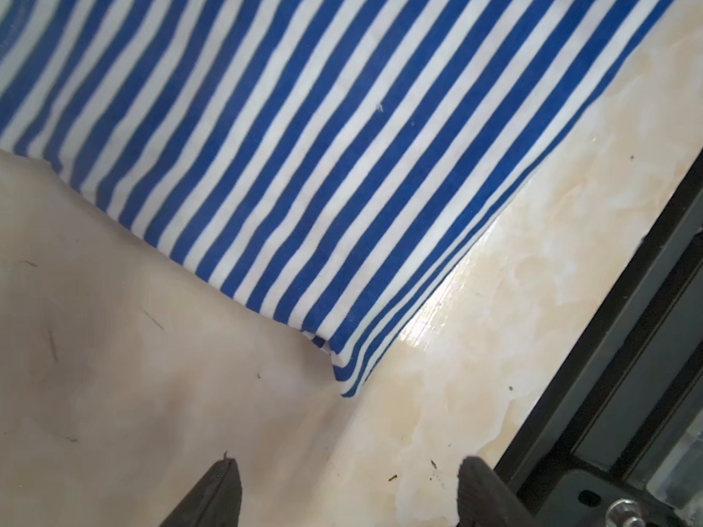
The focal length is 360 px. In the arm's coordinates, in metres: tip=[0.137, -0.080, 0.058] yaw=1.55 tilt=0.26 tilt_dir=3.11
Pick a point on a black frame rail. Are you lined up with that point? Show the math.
Black frame rail: at (662, 303)
Going straight down, the gripper lands at: (340, 389)
Error right in the image ≈ 0.128 m
Error up in the image ≈ 0.030 m
Image right, in the arm's axes = (cos(yaw), sin(yaw)) = (cos(1.55), sin(1.55)) = (0.021, 1.000)
Image up, in the arm's axes = (-sin(yaw), cos(yaw)) = (-1.000, 0.021)
Move = error right × image right + error up × image up = 0.128 × (0.021, 1.000) + 0.030 × (-1.000, 0.021) = (-0.027, 0.129) m
New position = tip + move = (0.137, -0.080) + (-0.027, 0.129) = (0.110, 0.049) m
Length of the move = √((-0.027)² + 0.129²) = 0.132 m
Lined up (within 0.02 m)? 0.132 ≥ 0.02, so no
